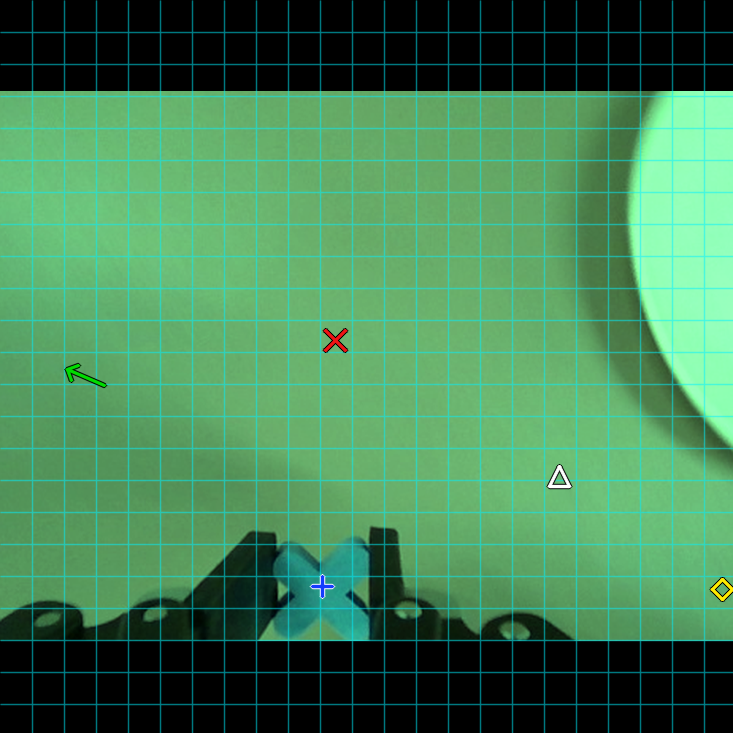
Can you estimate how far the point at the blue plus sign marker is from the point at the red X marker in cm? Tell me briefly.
About 10.8 centimeters.

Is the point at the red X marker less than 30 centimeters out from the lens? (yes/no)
Yes

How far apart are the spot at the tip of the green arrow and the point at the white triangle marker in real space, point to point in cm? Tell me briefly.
The distance is about 19.2 centimeters.

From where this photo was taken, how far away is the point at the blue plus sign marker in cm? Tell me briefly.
Maybe 14.9 centimeters.

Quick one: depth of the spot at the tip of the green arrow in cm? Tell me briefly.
The camera is 23.4 centimeters from the spot at the tip of the green arrow.

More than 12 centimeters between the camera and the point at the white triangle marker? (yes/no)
Yes

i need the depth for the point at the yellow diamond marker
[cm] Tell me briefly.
Looks like 23.2 centimeters.

